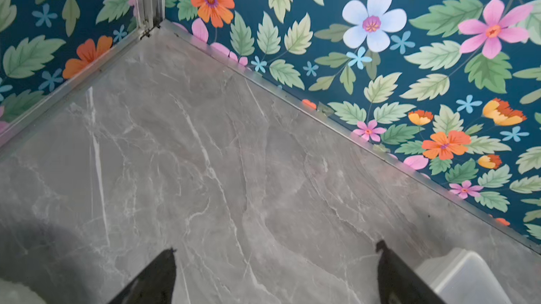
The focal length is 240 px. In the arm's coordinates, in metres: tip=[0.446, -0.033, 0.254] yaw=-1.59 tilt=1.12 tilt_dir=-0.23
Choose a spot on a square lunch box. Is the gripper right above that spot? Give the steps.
Square lunch box: at (471, 280)
Where the gripper would land: (201, 291)
Offset right in the image ≈ 0.363 m
Offset up in the image ≈ 0.011 m
Image right, in the arm's axes = (cos(yaw), sin(yaw)) = (cos(-1.59), sin(-1.59)) = (-0.019, -1.000)
Image up, in the arm's axes = (-sin(yaw), cos(yaw)) = (1.000, -0.019)
Move = offset right × image right + offset up × image up = 0.363 × (-0.019, -1.000) + 0.011 × (1.000, -0.019) = (0.004, -0.363) m
New position = tip + move = (0.446, -0.033) + (0.004, -0.363) = (0.450, -0.396) m
Length of the move = √(0.004² + (-0.363)²) = 0.363 m
Lined up (within 0.02 m)? 0.363 ≥ 0.02, so no
